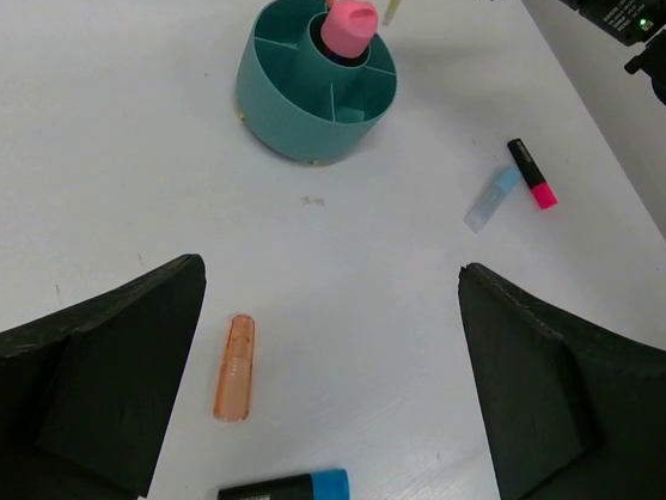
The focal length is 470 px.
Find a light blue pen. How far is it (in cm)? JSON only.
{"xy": [492, 196], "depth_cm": 59.1}
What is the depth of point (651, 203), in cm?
78.2
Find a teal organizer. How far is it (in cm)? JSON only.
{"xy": [301, 119], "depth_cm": 41.3}
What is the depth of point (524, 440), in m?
0.095
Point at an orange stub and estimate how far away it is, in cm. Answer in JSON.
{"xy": [234, 367], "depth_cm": 38.4}
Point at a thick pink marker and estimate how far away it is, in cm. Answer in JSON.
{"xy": [348, 26], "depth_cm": 38.6}
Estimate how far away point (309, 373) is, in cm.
41.9
